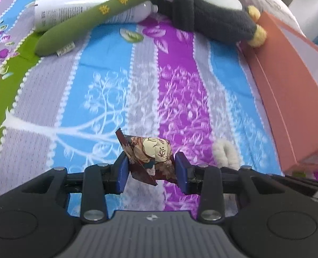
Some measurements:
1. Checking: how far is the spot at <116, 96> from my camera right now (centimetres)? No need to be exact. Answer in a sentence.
The spot at <116, 96> appears at a camera distance of 25cm.
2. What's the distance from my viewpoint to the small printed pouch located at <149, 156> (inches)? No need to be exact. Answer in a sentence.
From where the picture was taken, the small printed pouch located at <149, 156> is about 6in away.
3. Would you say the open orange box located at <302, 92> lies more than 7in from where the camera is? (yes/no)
Yes.
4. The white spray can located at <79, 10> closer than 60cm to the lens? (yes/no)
Yes.
